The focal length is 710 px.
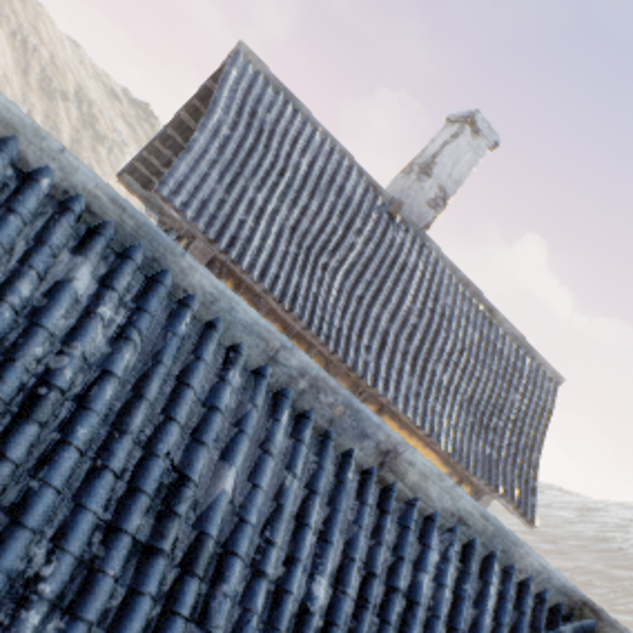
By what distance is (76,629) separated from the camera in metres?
2.64

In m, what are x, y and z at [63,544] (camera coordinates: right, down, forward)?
(-1.04, 0.94, 2.72)

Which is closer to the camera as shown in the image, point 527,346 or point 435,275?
point 435,275

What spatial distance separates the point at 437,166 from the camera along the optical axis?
50.4ft

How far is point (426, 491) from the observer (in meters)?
4.35

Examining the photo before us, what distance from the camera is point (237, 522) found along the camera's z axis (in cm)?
335

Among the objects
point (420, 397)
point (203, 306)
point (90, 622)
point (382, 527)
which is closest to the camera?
point (90, 622)

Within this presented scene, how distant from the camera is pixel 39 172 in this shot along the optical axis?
3.17 m

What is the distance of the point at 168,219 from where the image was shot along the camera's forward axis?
567 inches

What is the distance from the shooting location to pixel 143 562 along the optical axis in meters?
2.95

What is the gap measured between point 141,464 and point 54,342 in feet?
2.20

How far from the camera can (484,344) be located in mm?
15920

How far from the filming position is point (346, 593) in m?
3.68

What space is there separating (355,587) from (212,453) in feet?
3.77

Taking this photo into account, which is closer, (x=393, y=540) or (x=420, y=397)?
(x=393, y=540)

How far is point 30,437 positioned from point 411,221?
42.5 feet

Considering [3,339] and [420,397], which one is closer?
[3,339]

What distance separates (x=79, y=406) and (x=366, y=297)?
10.9 meters

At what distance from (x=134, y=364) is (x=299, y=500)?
1.17 m

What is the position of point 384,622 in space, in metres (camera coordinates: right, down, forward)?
(0.37, 1.68, 3.82)

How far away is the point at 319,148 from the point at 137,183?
4031 millimetres

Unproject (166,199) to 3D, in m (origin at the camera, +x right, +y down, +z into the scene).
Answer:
(-2.30, -1.72, 10.87)

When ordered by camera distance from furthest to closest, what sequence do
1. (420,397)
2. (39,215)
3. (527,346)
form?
(527,346), (420,397), (39,215)
